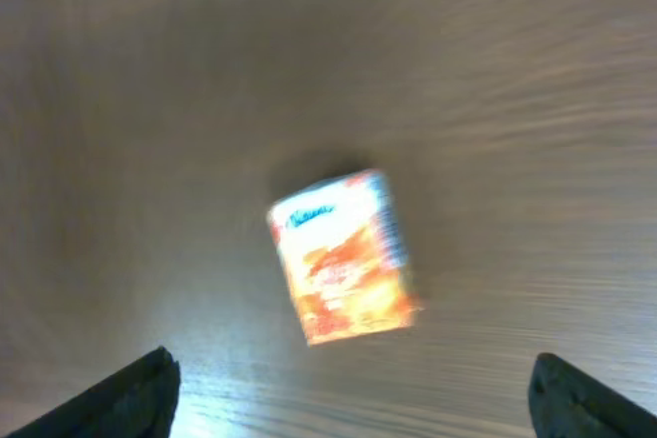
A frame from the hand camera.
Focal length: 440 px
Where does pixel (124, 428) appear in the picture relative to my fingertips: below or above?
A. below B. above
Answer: A
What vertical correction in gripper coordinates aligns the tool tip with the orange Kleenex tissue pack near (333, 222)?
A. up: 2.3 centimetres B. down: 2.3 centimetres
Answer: B
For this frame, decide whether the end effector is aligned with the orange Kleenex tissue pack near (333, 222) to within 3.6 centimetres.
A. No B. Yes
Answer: B
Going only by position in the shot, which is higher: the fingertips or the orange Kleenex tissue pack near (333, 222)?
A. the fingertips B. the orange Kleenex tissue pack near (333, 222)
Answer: B
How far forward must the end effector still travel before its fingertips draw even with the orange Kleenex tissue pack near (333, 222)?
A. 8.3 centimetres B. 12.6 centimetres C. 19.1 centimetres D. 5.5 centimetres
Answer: B
